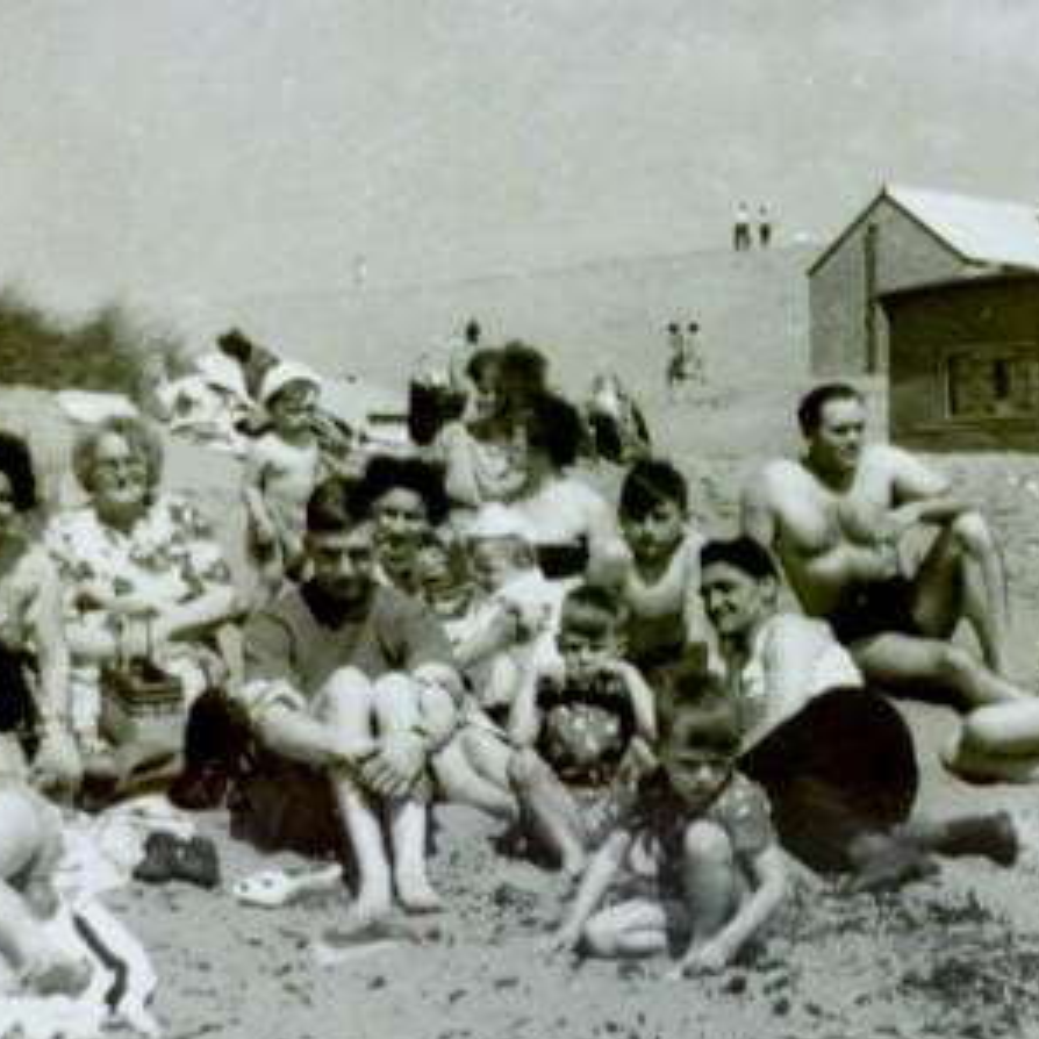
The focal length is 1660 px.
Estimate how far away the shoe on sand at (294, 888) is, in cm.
418.0
